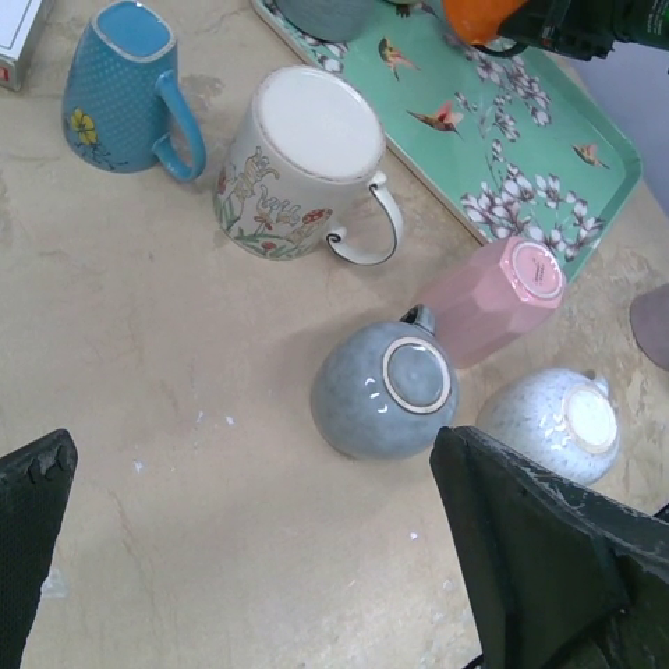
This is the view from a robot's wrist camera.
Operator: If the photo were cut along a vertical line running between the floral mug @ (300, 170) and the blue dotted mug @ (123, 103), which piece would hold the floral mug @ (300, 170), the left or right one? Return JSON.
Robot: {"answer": "right"}
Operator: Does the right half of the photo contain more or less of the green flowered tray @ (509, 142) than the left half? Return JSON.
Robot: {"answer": "more"}
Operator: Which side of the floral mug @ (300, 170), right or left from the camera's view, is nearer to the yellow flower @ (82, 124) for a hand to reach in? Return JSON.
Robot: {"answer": "left"}
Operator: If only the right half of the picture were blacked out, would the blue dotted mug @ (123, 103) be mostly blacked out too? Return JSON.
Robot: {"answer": "no"}
